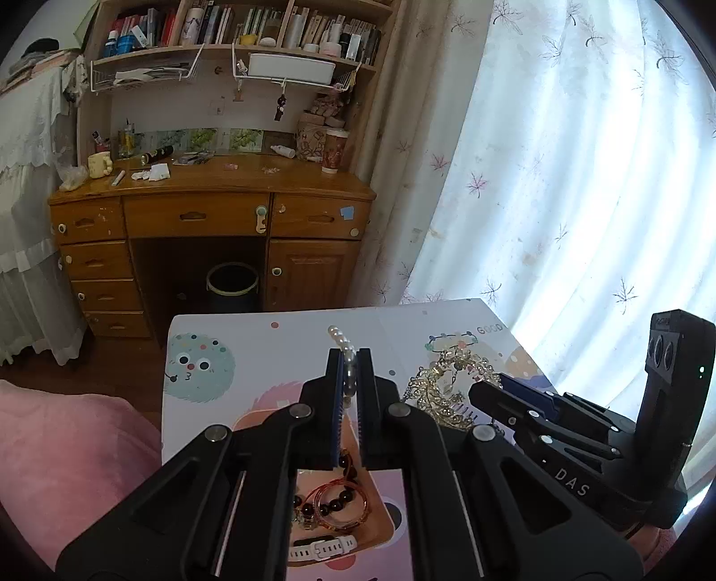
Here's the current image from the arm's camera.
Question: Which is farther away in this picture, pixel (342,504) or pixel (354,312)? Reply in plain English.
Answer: Looks like pixel (354,312).

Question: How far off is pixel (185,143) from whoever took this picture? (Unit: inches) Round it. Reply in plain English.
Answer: Somewhere near 39 inches.

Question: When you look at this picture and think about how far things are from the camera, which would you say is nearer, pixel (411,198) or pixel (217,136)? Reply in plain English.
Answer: Pixel (411,198) is in front.

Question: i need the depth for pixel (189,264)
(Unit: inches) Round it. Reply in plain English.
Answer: It's 44 inches away.

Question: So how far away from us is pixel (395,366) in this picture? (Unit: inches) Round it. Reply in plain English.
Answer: Around 17 inches.

